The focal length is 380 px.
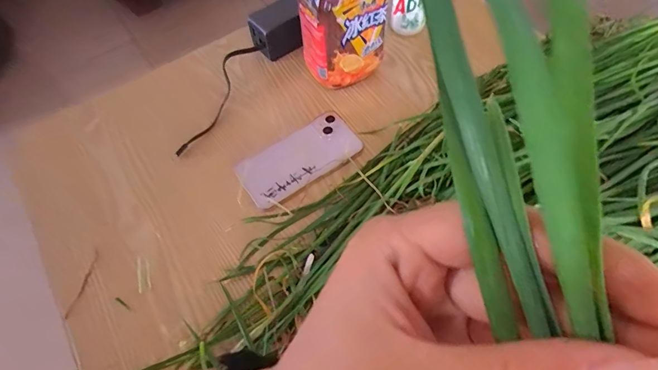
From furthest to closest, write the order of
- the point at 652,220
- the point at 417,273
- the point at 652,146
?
the point at 652,146
the point at 652,220
the point at 417,273

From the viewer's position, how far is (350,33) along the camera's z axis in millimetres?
439

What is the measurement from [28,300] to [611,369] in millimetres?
886

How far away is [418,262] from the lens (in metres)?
0.105

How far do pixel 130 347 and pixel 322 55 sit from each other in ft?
1.230

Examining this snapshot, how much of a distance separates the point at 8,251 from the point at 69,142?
10.71 inches

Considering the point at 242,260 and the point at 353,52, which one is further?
the point at 353,52

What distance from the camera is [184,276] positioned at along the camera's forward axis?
388 millimetres

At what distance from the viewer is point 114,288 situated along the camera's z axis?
1.273 feet

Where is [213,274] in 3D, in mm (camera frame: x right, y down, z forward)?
(-117, 92, 387)

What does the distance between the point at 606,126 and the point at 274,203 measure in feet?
1.107

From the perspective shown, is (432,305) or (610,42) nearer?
(432,305)

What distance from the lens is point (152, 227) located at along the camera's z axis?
16.36 inches

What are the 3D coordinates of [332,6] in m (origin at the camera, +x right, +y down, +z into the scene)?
(0.003, -0.189, 0.402)

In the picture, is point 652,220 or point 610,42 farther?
point 610,42

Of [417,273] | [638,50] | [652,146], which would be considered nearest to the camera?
[417,273]

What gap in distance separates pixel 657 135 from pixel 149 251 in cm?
51.6

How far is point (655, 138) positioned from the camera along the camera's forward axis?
0.358 metres

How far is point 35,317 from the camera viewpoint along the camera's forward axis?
71.9cm

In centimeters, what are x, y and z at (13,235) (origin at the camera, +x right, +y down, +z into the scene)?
(-51.7, 8.3, 62.3)

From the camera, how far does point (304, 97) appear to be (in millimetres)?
531

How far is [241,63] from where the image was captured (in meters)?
0.531

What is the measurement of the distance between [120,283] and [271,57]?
1.158 ft
